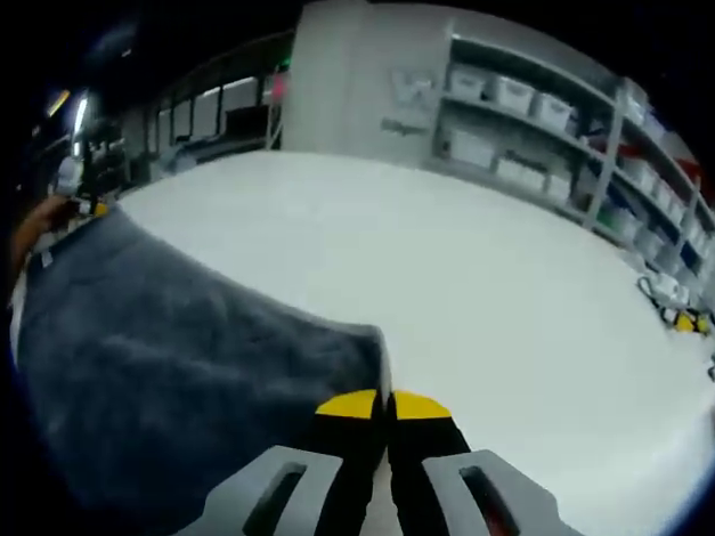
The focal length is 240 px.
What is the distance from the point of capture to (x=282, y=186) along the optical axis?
0.45 metres

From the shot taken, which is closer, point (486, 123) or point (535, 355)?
point (535, 355)

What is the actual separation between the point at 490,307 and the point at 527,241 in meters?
0.26

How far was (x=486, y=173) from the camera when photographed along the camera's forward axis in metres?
1.63

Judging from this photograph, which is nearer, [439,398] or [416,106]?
[439,398]

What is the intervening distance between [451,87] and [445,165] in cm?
69.3

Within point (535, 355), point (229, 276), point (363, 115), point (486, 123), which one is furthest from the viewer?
point (363, 115)

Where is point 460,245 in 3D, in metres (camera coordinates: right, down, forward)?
(0.132, -0.030, 0.294)

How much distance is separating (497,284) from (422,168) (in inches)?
91.00

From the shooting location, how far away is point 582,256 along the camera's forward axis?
0.36 metres

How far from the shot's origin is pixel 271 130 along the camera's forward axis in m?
2.21

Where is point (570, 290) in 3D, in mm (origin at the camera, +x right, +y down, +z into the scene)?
(290, 26, 235)

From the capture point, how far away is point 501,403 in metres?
0.12

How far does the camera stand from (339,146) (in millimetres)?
2312

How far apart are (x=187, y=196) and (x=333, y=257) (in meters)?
0.40

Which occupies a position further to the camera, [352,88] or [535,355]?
[352,88]

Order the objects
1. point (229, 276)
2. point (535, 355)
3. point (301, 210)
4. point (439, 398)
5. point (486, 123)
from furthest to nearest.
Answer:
point (486, 123), point (301, 210), point (229, 276), point (535, 355), point (439, 398)

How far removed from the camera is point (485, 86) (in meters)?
1.34

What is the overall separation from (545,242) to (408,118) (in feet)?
7.21

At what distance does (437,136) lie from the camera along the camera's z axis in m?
2.03

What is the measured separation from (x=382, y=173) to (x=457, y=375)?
0.59 meters

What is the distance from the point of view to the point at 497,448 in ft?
0.29

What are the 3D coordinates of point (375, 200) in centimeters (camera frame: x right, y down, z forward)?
(3.1, -11.9, 41.2)
